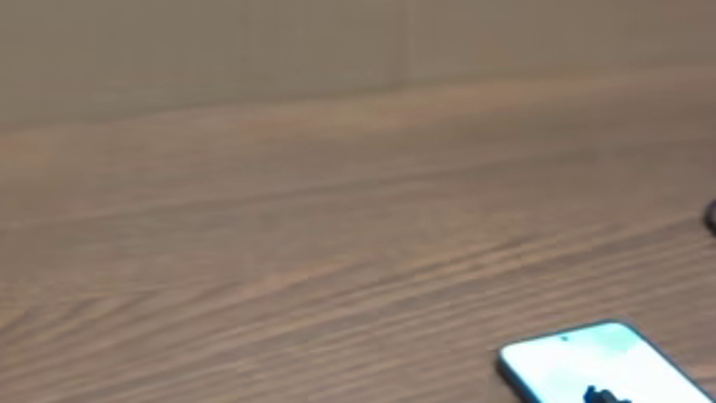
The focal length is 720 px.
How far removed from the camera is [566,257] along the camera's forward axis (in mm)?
456

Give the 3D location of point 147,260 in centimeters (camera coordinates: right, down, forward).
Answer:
(-12.7, 3.6, 42.2)

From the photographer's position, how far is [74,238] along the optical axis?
0.435m

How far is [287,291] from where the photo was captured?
16.05 inches

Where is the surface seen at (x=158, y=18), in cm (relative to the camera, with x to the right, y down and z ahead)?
(-16.5, -15.1, 57.4)

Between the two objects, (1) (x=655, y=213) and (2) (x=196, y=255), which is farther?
(1) (x=655, y=213)

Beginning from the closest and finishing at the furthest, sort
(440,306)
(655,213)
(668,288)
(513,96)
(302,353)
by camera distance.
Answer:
1. (302,353)
2. (440,306)
3. (668,288)
4. (655,213)
5. (513,96)

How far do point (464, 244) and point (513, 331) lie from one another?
81 millimetres

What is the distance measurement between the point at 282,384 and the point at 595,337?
0.158 meters

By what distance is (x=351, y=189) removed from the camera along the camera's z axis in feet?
1.682

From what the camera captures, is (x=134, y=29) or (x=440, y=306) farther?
(x=134, y=29)

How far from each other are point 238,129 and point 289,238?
16.7 centimetres

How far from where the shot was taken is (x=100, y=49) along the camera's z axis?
1.863 ft

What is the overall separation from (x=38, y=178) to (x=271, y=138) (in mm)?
184

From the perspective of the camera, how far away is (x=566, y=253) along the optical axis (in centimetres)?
46.1

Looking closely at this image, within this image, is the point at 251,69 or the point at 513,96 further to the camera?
the point at 513,96

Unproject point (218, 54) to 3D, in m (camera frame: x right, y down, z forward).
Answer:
(-0.121, -0.127, 0.607)

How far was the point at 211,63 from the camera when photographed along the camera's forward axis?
609 mm

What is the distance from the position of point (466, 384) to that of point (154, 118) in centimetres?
36.8

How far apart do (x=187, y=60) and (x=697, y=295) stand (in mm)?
408

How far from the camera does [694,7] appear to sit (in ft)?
2.525

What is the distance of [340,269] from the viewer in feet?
1.407

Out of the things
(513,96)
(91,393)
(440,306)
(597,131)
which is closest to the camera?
(91,393)
